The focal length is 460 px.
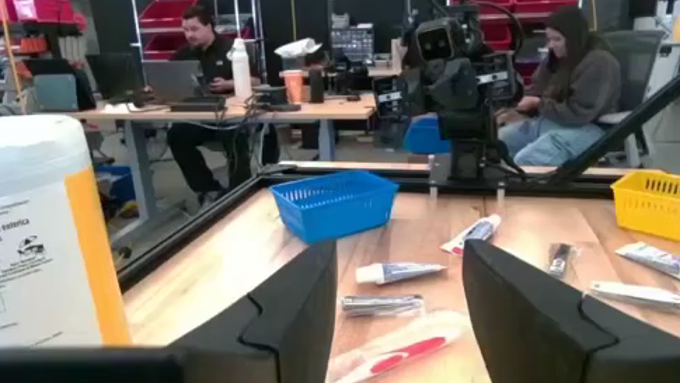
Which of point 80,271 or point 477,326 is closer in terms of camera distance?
point 477,326

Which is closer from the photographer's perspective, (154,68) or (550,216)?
(550,216)

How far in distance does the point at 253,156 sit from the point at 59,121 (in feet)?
7.47

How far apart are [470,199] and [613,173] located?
0.926 feet

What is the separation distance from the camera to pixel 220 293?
49.0 cm

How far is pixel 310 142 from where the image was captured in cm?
367.0

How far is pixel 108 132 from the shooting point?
3.27 meters

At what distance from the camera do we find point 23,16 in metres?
2.44

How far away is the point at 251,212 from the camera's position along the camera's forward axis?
2.356 ft

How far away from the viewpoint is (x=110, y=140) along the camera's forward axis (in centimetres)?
336.5

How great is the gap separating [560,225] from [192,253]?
0.49 m

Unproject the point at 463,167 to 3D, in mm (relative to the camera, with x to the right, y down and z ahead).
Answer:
(205, -40, 744)

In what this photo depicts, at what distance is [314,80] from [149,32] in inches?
131.84

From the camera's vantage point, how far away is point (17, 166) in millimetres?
234

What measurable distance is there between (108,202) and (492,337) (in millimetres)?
3388

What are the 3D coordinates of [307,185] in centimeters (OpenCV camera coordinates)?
(-4.7, -0.9, 67.9)

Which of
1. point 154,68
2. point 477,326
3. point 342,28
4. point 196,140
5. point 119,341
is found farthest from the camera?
point 342,28

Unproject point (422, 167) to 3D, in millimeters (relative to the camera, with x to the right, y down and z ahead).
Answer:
(161, -46, 872)

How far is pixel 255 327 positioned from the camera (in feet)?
0.22

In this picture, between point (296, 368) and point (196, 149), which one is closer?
point (296, 368)

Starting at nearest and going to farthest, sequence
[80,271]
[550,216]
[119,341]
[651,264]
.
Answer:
[80,271] < [119,341] < [651,264] < [550,216]

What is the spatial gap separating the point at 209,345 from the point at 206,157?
3.58 meters

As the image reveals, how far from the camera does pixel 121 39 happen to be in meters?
5.10
